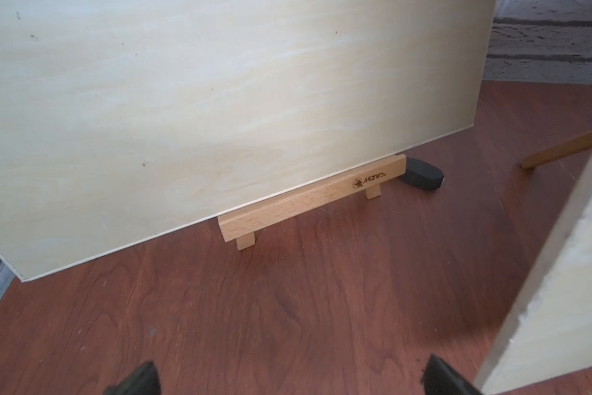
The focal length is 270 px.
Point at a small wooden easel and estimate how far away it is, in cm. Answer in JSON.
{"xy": [244, 220], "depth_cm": 24.0}
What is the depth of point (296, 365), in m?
0.230
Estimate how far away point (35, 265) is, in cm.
21.6
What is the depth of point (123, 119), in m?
0.185
